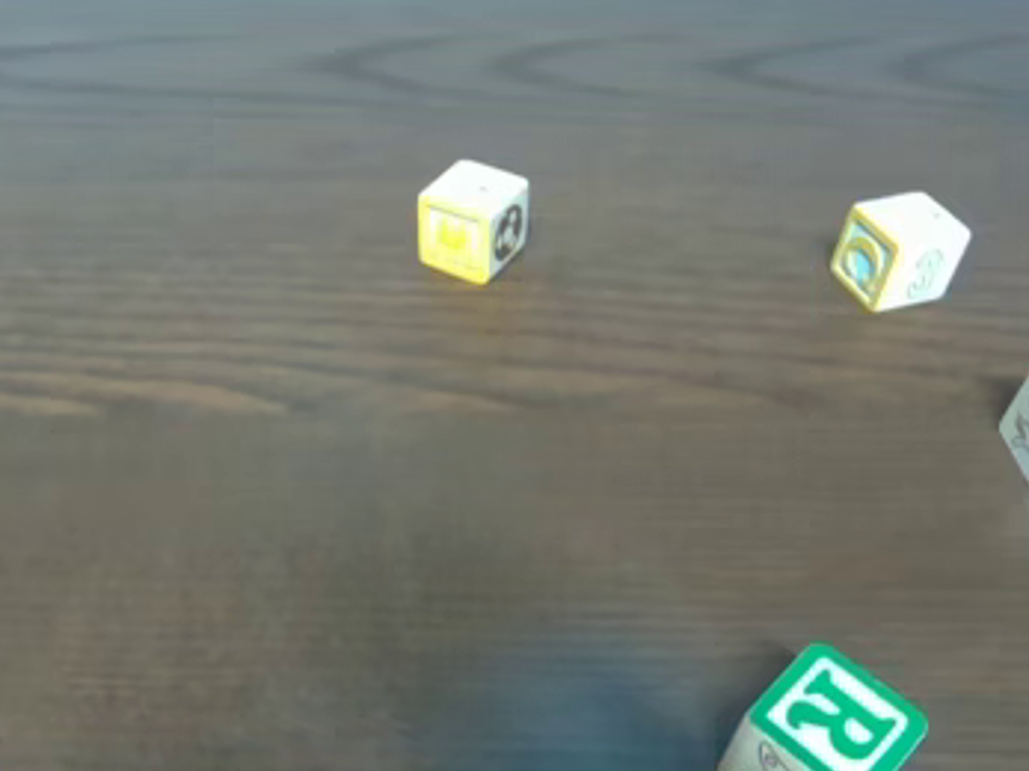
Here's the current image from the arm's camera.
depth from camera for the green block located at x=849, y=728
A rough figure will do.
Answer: 21 cm.
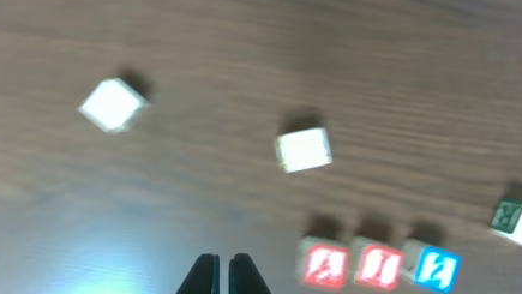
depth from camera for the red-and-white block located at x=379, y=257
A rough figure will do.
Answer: 30 cm.
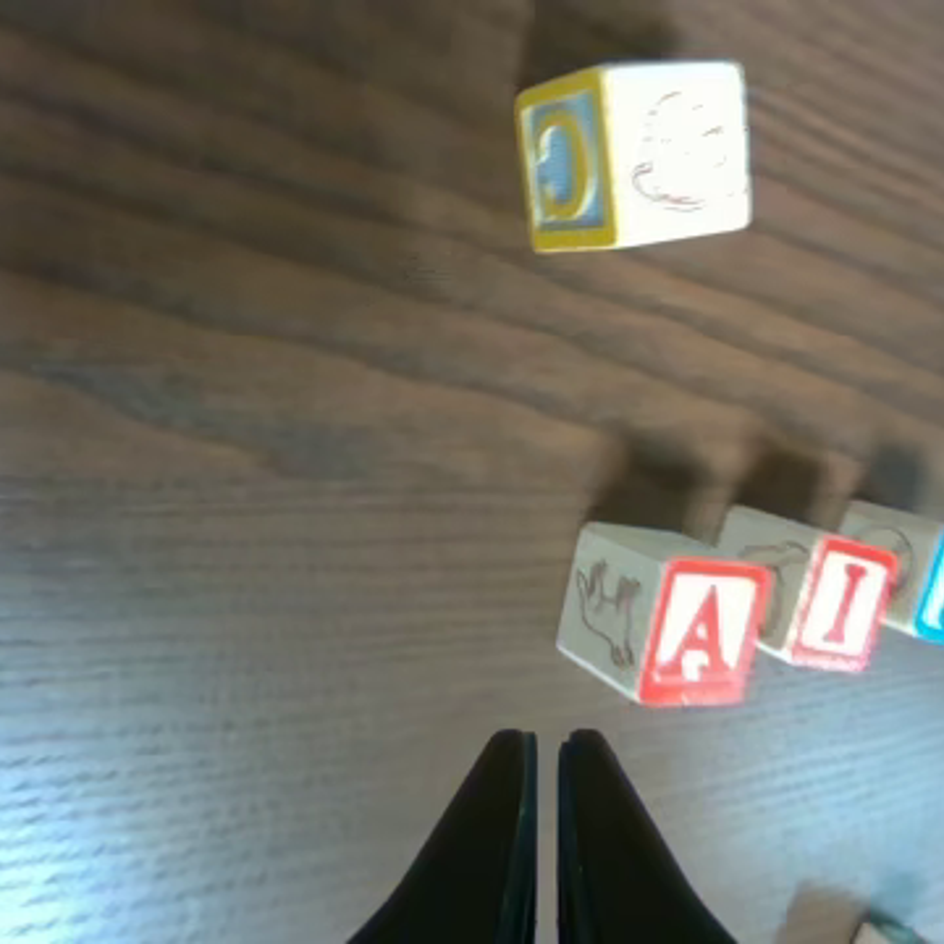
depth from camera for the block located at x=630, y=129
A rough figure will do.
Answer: 14 cm.
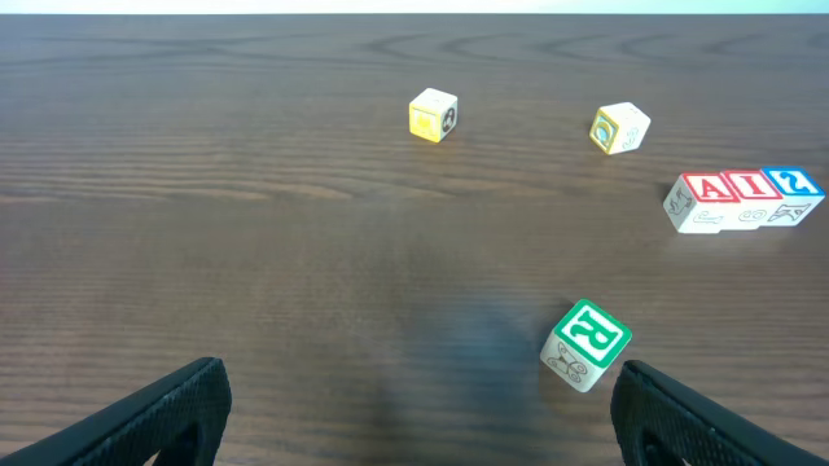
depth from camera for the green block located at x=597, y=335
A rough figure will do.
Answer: 21 cm.
